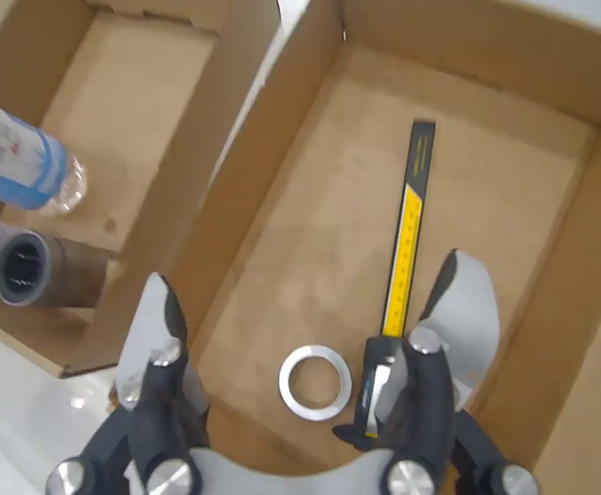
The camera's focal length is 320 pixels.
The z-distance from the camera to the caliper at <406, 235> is 22.1 cm.
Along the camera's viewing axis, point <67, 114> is 30.4 cm out.
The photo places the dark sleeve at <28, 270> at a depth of 21.4 cm.
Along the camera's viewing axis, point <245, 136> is 20.2 cm out.
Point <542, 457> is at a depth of 13.3 cm.
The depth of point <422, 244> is 22.5 cm.
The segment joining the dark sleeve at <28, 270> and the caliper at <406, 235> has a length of 26.8 cm.
